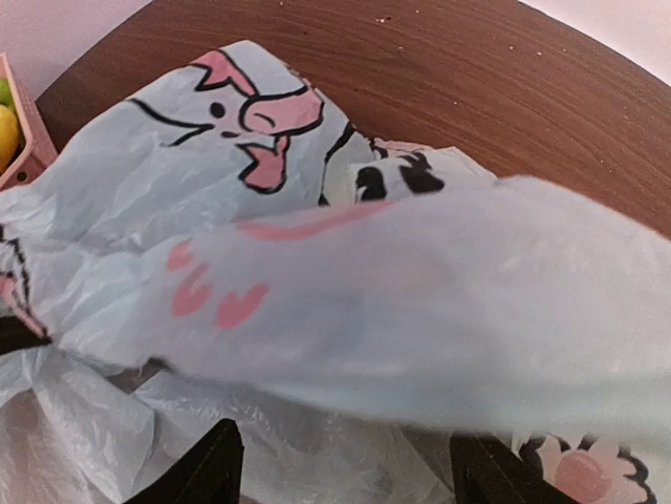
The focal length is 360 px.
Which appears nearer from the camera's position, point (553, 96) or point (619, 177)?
point (619, 177)

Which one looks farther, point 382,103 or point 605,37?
point 605,37

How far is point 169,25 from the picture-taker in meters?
0.348

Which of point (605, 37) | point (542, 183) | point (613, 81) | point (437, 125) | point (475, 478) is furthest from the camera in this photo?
point (605, 37)

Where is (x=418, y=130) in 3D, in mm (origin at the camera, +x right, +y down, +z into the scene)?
(59, -89, 253)

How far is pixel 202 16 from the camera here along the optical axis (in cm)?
35.0

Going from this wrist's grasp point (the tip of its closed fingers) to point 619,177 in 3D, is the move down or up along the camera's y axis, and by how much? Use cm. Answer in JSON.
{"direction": "up", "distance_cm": 11.5}

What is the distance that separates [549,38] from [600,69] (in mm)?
69

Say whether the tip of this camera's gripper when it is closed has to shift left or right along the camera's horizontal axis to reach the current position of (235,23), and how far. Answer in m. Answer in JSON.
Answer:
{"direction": "left", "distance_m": 0.120}

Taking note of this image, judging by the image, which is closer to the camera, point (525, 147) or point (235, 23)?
point (525, 147)

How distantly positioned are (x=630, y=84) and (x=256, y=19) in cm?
43.9

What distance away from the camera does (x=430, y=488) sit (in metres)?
0.146

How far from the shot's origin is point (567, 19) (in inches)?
13.31

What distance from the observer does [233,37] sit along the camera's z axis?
32.0 centimetres

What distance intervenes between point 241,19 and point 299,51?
0.112 m

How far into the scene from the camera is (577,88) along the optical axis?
10.90 inches

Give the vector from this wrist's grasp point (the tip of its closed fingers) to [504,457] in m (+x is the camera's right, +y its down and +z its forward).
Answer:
(0.036, -0.007, -0.026)

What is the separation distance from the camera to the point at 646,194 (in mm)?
226

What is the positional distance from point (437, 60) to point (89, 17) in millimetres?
512

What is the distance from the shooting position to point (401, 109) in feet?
0.862

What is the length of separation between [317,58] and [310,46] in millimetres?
21

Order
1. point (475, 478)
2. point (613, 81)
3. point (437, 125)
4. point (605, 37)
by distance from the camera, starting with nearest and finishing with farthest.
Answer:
point (475, 478) < point (437, 125) < point (613, 81) < point (605, 37)

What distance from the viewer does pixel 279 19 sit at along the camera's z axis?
1.083ft

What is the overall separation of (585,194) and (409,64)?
0.614 ft

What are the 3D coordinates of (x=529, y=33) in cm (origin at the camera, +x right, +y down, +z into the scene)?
(21.7, -24.8, 31.6)

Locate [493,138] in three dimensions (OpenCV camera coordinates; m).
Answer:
(0.118, -0.086, 0.249)

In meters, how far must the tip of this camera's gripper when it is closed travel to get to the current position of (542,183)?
0.223
